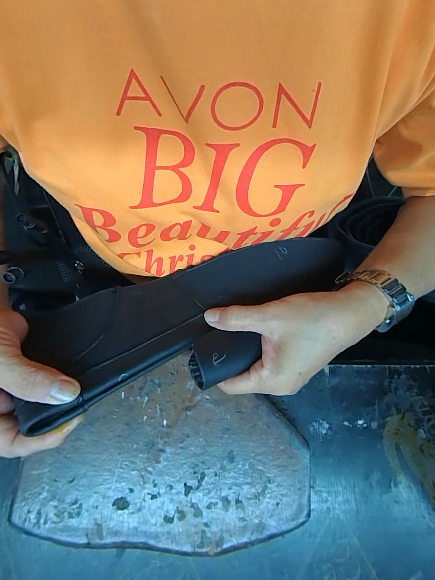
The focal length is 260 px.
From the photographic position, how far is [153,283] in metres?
0.261

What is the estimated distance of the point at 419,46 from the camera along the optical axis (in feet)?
0.457

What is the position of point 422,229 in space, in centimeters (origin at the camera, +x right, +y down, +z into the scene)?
(17.8, -5.2, 23.1)

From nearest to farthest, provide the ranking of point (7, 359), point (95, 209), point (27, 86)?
1. point (27, 86)
2. point (7, 359)
3. point (95, 209)

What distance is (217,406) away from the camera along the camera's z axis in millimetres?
265

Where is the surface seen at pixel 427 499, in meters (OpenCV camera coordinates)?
(0.211, 0.211, 0.266)

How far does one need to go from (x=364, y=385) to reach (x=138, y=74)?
1.111 ft

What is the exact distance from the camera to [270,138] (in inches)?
6.54

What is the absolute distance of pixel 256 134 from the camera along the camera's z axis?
164mm

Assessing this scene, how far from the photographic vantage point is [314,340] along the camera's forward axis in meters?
0.188

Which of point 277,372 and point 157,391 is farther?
point 157,391

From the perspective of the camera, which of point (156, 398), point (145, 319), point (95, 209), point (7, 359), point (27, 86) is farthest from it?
point (156, 398)

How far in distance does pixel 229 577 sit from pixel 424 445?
234 millimetres

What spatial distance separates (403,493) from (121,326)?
0.323m

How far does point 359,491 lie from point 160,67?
1.264ft

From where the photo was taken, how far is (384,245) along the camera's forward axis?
0.245 m

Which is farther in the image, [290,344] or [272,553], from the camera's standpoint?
[272,553]

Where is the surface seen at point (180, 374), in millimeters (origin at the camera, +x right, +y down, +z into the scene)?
(-38, 87, 273)

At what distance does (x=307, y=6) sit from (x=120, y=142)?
12.1cm

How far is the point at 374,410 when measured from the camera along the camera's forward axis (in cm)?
28.7

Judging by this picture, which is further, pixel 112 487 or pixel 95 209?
pixel 112 487

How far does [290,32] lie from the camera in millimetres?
129

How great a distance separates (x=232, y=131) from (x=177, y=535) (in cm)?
32.8
